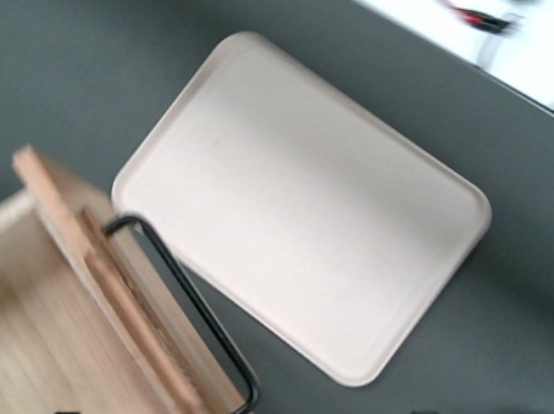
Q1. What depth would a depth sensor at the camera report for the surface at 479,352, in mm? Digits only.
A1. 605

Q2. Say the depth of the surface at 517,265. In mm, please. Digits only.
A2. 618

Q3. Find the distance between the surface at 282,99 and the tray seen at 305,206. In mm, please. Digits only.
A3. 132

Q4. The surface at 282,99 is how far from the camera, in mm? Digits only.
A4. 669

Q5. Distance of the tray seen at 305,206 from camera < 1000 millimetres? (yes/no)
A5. yes

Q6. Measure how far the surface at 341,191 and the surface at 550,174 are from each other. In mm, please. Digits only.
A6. 238

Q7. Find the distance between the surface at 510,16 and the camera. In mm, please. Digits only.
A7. 668

